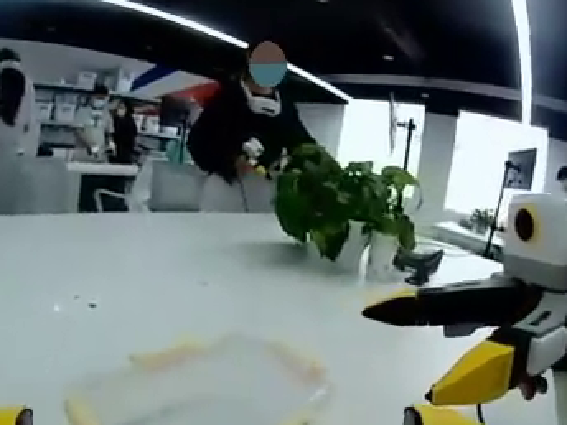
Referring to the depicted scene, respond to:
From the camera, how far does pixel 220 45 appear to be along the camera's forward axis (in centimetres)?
506.0

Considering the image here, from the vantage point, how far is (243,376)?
33.8 cm

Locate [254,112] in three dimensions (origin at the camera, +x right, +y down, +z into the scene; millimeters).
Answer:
(-126, -469, 1598)

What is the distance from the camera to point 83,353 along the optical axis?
300 mm

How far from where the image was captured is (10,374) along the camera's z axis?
22.5 cm

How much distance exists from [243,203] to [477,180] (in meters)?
4.925

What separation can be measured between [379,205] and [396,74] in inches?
210.58

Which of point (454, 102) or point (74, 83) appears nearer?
point (74, 83)

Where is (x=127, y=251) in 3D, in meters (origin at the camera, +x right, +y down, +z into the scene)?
(-0.322, 0.077, 0.672)

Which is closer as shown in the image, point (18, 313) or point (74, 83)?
point (18, 313)

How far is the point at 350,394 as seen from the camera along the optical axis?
34.0 cm

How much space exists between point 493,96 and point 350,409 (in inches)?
238.09

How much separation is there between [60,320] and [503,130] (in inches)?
245.75

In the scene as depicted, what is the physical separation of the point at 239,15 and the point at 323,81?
248.1 centimetres

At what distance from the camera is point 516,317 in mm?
228

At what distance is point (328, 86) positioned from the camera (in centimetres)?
606.5

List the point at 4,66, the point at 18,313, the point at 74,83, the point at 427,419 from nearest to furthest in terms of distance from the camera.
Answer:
the point at 427,419 → the point at 18,313 → the point at 4,66 → the point at 74,83

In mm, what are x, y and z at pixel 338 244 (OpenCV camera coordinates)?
(128, 72, 801)

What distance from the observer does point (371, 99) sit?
19.364 feet

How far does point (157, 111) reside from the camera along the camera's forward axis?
5.223 metres

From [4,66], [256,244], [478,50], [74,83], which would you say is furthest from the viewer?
[74,83]

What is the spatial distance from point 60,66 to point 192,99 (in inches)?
87.30
